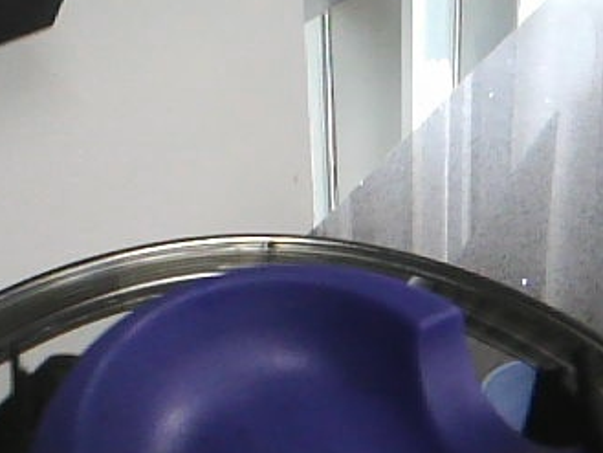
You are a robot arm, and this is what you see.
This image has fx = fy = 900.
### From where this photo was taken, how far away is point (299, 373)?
~10.2 cm

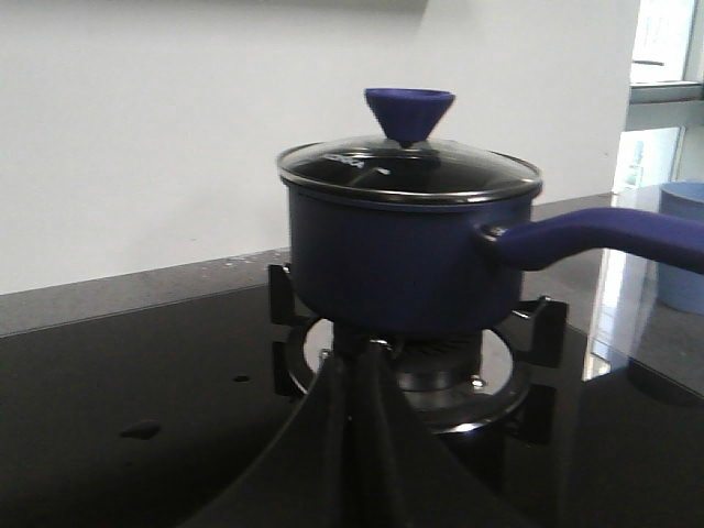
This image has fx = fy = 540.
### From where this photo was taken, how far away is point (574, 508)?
~28.1 cm

